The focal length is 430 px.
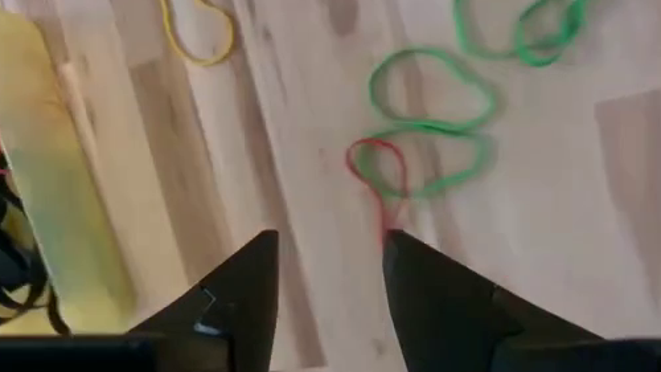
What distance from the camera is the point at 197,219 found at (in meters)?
0.296

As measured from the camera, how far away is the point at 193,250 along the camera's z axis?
0.988ft

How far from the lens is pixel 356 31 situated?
0.254 m

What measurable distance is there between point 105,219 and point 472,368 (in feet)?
1.002

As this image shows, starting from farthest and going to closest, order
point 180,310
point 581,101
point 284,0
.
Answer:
1. point 284,0
2. point 581,101
3. point 180,310

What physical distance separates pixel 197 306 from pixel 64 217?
257mm

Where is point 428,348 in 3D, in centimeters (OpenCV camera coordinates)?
(1.8, 3.0, 8.2)

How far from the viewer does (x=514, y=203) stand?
0.834 ft

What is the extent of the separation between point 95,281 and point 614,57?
33.9cm

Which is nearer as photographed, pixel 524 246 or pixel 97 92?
pixel 524 246

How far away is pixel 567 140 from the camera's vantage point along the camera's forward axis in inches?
9.57

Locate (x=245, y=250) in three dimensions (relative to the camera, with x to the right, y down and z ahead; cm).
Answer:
(-1.8, 1.4, 9.0)

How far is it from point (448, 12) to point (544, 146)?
0.092 m

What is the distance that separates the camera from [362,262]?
278 millimetres

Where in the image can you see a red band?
(377, 175)

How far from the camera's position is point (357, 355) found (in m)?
0.291

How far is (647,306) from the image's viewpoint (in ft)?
0.822

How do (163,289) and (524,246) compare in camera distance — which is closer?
(524,246)
